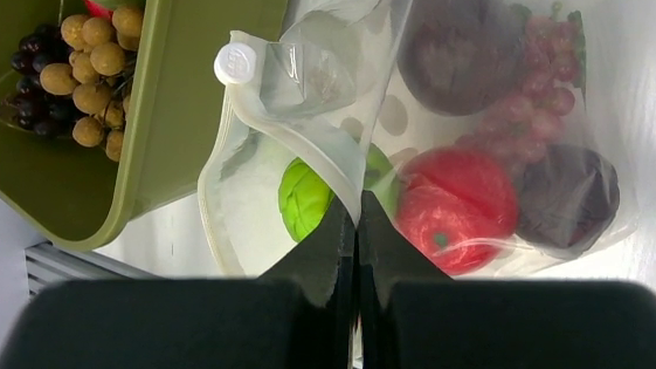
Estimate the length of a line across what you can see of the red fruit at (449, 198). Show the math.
Physical size ≈ 6.0 cm
Endpoints: (412, 161), (490, 238)
Size in the image = √((490 - 412)² + (238 - 161)²) = 110 px
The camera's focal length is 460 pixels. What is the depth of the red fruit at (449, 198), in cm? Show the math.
Distance = focal length · physical size / size in the image = 460 · 6.0 / 110 = 25.1 cm
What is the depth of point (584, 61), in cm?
30.1
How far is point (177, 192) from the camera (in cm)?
35.9
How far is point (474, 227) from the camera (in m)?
0.247
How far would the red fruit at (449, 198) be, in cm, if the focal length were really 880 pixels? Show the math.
Distance = focal length · physical size / size in the image = 880 · 6.0 / 110 = 48.0 cm
